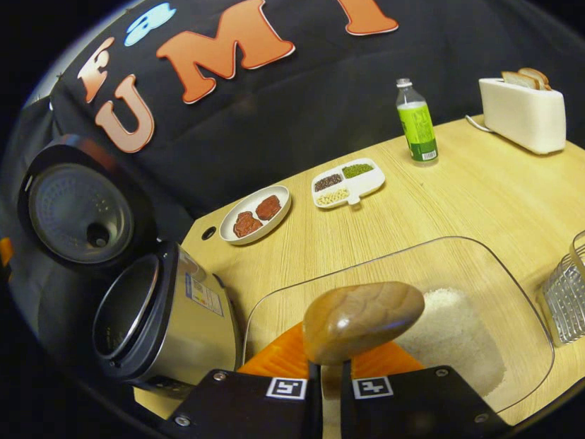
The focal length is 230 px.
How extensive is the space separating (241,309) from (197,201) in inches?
24.36

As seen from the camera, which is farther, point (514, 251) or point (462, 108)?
point (462, 108)

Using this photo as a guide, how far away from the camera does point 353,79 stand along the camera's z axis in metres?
0.50

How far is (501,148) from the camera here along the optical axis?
314mm

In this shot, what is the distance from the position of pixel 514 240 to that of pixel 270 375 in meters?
0.31

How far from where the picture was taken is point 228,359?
0.666 ft

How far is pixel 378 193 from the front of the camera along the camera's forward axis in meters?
0.42

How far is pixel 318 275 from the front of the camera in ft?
1.08

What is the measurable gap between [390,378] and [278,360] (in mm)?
52

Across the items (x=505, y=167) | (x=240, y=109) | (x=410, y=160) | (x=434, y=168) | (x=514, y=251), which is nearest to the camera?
(x=514, y=251)

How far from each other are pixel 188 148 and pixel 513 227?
84.9 cm

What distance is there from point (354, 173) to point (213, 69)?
1.724ft

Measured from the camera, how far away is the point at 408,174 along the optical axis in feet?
1.37

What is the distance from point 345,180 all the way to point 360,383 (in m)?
0.47

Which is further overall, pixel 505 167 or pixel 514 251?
pixel 505 167

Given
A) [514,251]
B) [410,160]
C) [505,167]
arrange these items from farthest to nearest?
[410,160]
[505,167]
[514,251]

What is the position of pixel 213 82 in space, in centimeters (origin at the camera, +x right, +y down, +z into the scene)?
(-24.9, -43.8, 50.9)

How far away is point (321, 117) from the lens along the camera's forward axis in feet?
1.96

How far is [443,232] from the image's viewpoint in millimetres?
266

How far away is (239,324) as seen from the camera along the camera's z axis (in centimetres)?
32.0

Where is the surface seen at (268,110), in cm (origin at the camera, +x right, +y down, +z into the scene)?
(-8.0, -35.5, 58.5)

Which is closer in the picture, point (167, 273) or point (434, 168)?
point (167, 273)

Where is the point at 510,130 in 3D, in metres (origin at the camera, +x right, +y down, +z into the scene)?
(0.464, -0.227, 0.278)
